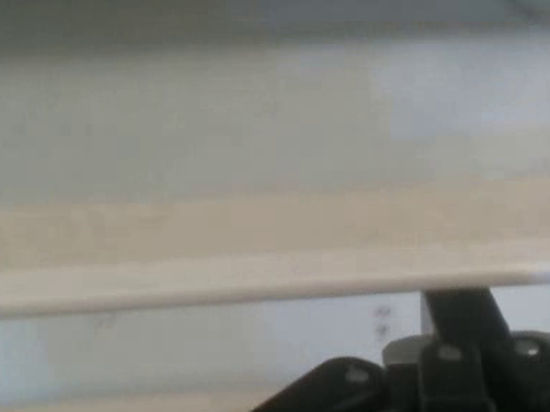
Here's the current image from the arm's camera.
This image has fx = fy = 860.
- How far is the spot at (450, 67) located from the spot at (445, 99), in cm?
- 1.0 centimetres
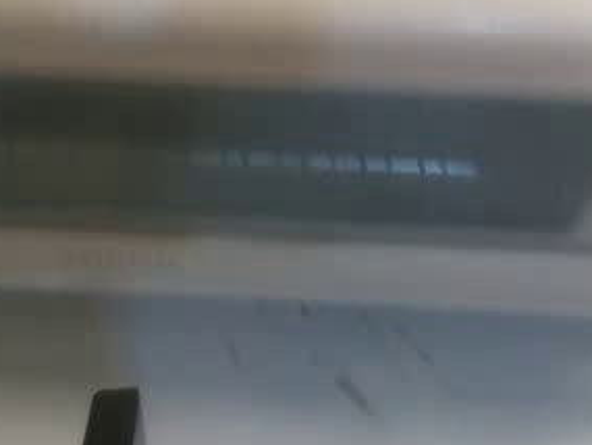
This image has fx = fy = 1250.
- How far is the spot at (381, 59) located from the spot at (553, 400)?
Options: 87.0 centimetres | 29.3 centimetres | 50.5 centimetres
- 29.3 centimetres
